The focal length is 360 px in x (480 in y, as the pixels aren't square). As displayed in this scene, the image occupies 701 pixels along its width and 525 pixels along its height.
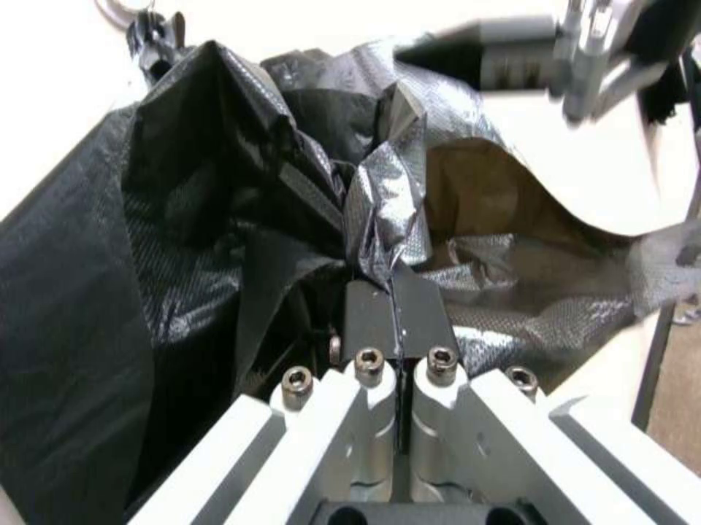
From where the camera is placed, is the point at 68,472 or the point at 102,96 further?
the point at 102,96

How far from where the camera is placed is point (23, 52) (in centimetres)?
19.4

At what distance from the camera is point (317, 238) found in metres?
0.100

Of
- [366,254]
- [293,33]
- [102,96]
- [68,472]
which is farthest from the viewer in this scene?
[293,33]

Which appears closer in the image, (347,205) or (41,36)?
(347,205)

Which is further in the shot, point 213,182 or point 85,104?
point 85,104

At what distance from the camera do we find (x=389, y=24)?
377 mm

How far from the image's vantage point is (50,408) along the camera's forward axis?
0.165 metres

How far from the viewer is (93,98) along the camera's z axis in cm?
21.1

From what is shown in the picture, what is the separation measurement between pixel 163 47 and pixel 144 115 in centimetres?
16.0

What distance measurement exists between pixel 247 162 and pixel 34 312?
14.2 cm

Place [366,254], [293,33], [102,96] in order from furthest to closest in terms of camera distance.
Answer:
[293,33], [102,96], [366,254]

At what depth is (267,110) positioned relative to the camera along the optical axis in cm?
9.4

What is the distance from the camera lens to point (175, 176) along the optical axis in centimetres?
9.5

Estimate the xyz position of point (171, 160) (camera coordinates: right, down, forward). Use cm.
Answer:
(-4.7, -2.0, 9.3)

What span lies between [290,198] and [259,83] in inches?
0.94

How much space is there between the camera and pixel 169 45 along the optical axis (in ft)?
0.709

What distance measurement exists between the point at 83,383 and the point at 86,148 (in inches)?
3.48

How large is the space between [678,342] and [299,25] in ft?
3.978

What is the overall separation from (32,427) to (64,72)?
147 mm

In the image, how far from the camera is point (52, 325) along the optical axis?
168 mm

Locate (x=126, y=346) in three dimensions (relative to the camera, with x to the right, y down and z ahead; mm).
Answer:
(-114, 32, 179)

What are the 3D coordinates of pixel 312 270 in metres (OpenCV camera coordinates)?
(-0.010, 0.002, 0.096)
